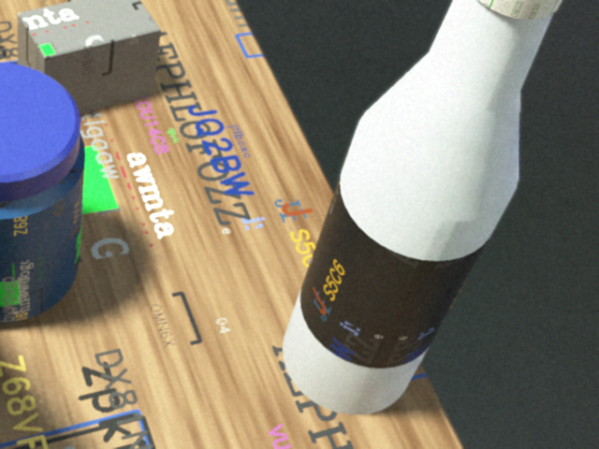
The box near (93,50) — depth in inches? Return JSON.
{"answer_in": 20.0}
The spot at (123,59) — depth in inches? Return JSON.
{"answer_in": 20.6}
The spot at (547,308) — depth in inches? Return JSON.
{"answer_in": 52.0}
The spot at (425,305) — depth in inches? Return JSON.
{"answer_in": 15.7}
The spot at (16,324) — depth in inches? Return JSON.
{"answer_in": 18.0}
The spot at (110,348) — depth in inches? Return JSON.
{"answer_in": 18.1}
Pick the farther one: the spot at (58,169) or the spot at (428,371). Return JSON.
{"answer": "spot at (428,371)"}
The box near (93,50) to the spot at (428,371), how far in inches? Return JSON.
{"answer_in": 31.5}
